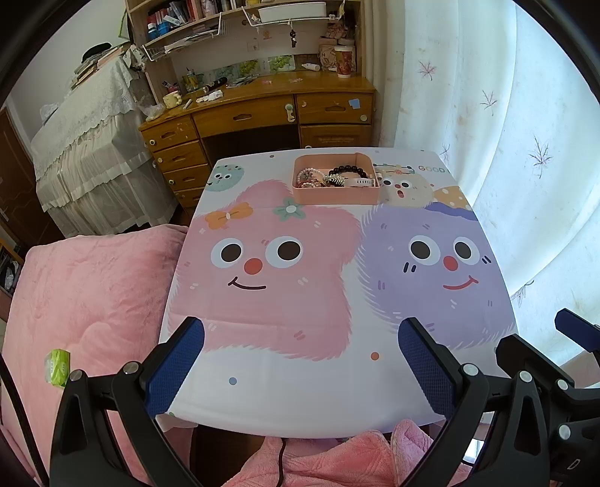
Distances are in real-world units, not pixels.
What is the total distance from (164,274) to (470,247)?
2.639 feet

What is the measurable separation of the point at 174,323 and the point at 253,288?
163mm

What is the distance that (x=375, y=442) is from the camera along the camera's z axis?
0.166 meters

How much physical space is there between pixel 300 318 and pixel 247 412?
169 mm

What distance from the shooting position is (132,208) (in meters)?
1.228

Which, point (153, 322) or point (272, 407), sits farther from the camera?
point (153, 322)

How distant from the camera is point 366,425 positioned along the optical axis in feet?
0.804

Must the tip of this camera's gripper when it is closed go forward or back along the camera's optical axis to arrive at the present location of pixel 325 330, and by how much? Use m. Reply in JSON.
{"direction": "forward", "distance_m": 0.202}

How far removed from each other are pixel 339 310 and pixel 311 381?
118mm

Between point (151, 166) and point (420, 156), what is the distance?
1.390 metres

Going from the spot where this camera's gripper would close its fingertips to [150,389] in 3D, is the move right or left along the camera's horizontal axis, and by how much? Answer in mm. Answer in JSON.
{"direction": "left", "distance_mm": 51}

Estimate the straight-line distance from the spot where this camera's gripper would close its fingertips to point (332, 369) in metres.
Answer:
0.218

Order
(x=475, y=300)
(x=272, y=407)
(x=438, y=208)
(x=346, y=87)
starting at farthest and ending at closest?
(x=346, y=87) > (x=438, y=208) > (x=475, y=300) > (x=272, y=407)

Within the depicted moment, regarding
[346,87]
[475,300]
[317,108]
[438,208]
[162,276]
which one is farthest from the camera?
[317,108]

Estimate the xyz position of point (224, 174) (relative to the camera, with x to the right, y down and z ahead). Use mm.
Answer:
(-203, -218, 581)

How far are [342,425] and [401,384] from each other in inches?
4.01

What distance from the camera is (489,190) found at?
0.347 metres

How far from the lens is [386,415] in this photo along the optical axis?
249 mm

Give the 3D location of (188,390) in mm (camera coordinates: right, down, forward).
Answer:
(-178, 219, 291)

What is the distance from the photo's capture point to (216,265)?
41.7cm

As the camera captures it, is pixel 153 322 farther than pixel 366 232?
Yes

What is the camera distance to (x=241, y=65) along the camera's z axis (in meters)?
1.049

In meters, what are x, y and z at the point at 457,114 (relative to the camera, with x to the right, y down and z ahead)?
(0.379, -0.335, 0.379)

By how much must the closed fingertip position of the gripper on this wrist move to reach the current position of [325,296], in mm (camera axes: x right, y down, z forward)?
(43, 33, 231)

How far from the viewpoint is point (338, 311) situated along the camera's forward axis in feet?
1.137

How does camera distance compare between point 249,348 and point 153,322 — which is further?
point 153,322

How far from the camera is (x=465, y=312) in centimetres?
31.1
